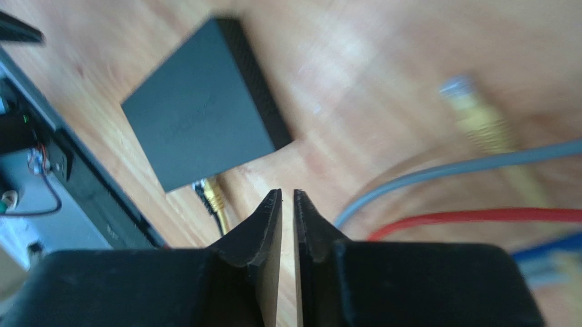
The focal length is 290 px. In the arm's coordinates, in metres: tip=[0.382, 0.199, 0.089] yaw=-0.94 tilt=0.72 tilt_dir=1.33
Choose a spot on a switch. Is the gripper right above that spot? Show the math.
Switch: at (198, 109)
Spot straight below the gripper: (340, 153)
Error right in the image ≈ -0.115 m
Error up in the image ≈ 0.027 m
Image right, in the arm's axes = (cos(yaw), sin(yaw)) = (cos(-0.94), sin(-0.94)) = (0.590, -0.808)
Image up, in the arm's axes = (-sin(yaw), cos(yaw)) = (0.808, 0.590)
Move = error right · image right + error up · image up = -0.115 · (0.590, -0.808) + 0.027 · (0.808, 0.590) = (-0.046, 0.109) m
Goal = tip + move = (0.382, 0.199) + (-0.046, 0.109) = (0.336, 0.308) m
Distance to move = √((-0.046)² + 0.109²) = 0.118 m
Lined up (within 0.02 m)? 0.118 ≥ 0.02, so no
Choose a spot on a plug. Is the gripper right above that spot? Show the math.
Plug: at (213, 194)
Spot straight below the gripper: (340, 153)
Error right in the image ≈ -0.127 m
Error up in the image ≈ -0.061 m
Image right, in the arm's axes = (cos(yaw), sin(yaw)) = (cos(-0.94), sin(-0.94)) = (0.590, -0.808)
Image up, in the arm's axes = (-sin(yaw), cos(yaw)) = (0.808, 0.590)
Move = error right · image right + error up · image up = -0.127 · (0.590, -0.808) + (-0.061) · (0.808, 0.590) = (-0.124, 0.067) m
Goal = tip + move = (0.382, 0.199) + (-0.124, 0.067) = (0.258, 0.266) m
Distance to move = √((-0.124)² + 0.067²) = 0.141 m
Lined up (within 0.02 m)? 0.141 ≥ 0.02, so no
